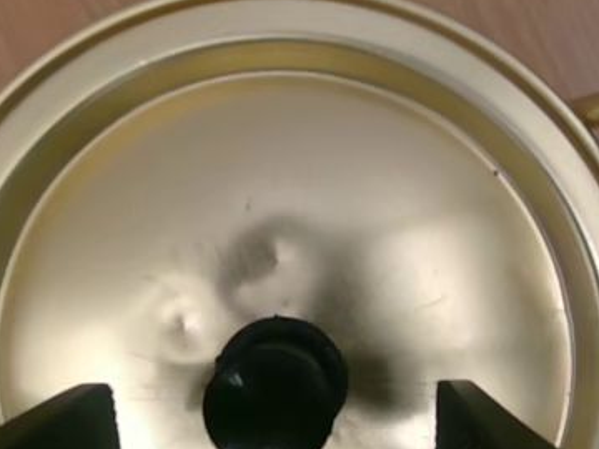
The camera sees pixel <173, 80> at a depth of 5.8 inches.
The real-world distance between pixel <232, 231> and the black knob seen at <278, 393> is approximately 1.7 inches.
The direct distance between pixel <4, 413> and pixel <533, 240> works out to 5.1 inches.
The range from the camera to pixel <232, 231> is 5.8 inches.
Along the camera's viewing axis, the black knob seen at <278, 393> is 4.7 inches out.
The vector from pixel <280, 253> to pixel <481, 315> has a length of 1.9 inches.
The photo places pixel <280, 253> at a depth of 5.8 inches.
